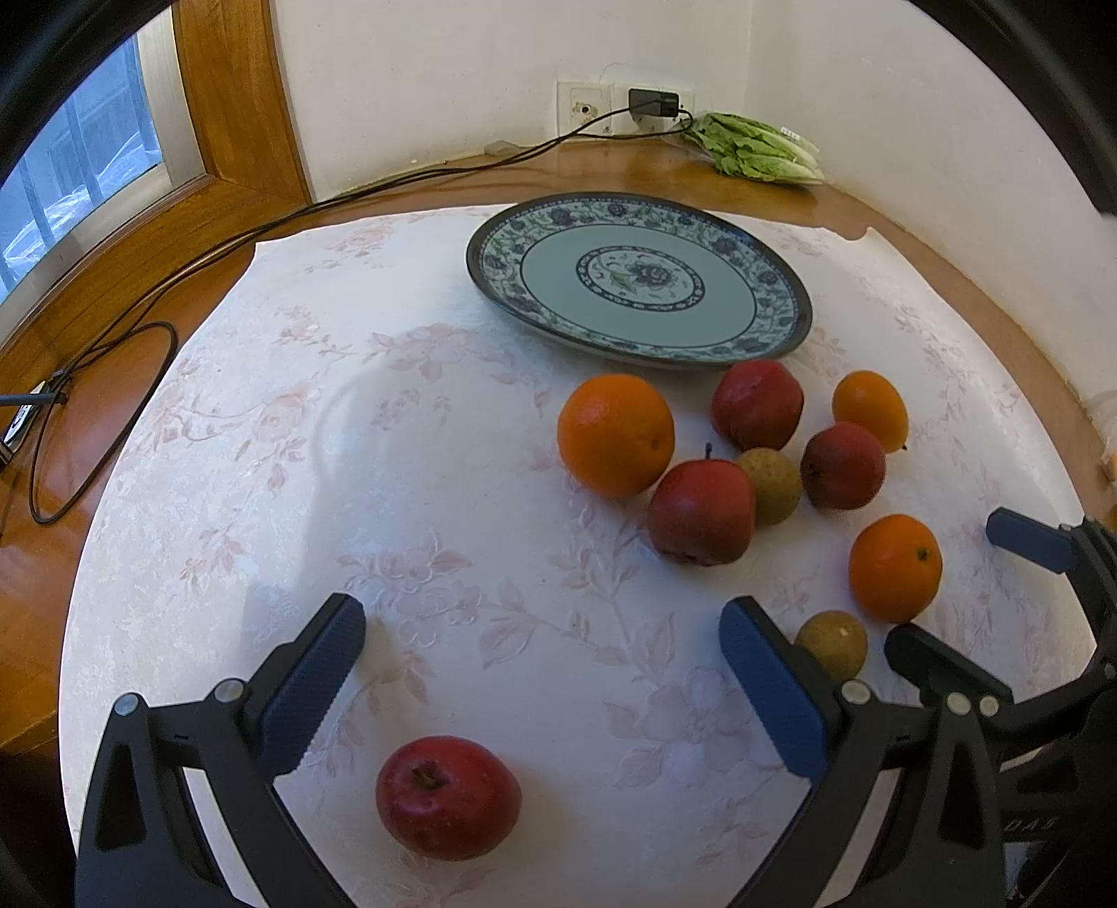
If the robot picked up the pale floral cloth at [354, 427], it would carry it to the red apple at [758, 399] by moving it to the right in the frame.
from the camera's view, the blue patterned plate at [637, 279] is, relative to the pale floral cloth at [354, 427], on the right.
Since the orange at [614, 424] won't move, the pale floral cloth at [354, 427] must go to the right in the image to meet it.
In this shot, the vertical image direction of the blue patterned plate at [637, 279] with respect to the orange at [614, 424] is up.
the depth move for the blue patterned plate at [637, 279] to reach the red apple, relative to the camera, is closer
